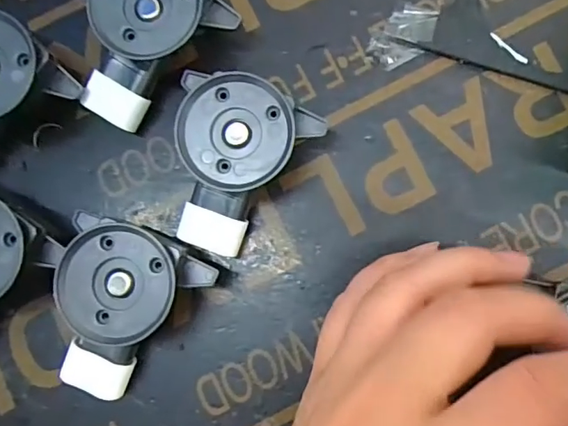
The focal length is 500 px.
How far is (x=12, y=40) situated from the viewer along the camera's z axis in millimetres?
199

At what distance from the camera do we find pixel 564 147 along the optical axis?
0.649 ft

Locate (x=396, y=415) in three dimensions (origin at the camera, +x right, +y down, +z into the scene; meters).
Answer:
(0.028, 0.051, 0.124)

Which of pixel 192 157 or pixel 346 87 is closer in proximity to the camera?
pixel 192 157

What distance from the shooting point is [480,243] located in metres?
0.198

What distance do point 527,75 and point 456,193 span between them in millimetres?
58

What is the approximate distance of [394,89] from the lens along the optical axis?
0.208 m

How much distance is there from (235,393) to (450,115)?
143 millimetres

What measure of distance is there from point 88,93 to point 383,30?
4.85 inches

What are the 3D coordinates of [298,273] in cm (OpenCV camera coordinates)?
(0.6, 2.5, 20.2)

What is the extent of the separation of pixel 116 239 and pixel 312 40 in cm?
11.4

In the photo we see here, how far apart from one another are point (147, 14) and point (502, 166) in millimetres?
152

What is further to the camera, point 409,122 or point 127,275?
point 409,122

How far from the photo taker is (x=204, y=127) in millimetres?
187

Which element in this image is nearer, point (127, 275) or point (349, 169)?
point (127, 275)

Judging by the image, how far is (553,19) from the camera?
206 millimetres

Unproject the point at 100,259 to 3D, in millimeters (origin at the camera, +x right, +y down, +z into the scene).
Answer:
(-65, 17, 183)

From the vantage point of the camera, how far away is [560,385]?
12.0 cm

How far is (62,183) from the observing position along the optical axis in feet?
0.727

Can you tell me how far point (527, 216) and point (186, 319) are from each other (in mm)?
144

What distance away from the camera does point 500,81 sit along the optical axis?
8.03 inches
